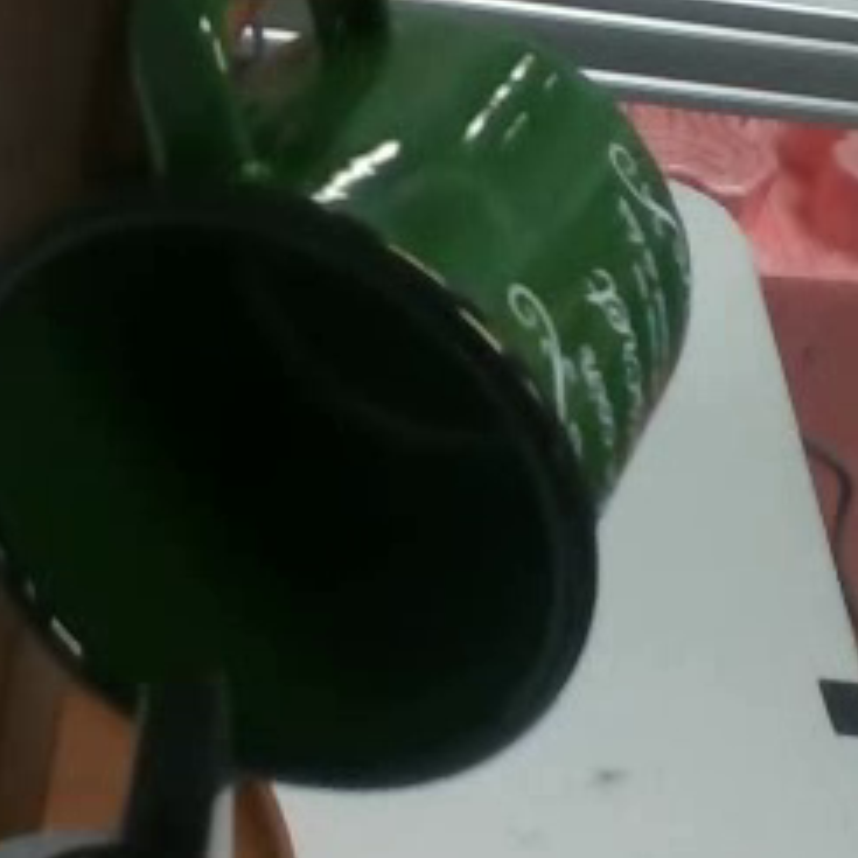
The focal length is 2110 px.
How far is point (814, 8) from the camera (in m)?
0.874
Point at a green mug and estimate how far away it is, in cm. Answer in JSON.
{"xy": [288, 425], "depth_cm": 34.7}
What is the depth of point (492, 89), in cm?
28.8
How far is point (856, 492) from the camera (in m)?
1.233
